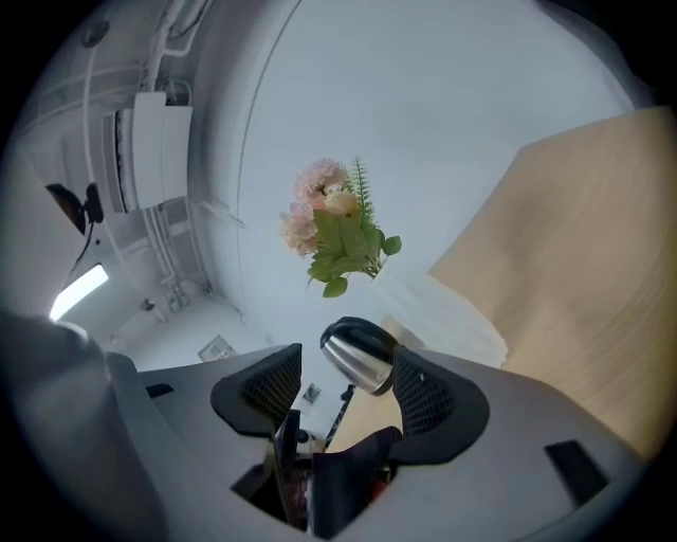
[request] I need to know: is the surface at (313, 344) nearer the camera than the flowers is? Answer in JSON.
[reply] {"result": false}
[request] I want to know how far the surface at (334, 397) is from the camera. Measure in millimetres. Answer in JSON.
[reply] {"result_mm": 2031}
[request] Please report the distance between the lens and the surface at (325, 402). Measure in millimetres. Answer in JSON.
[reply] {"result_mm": 1938}
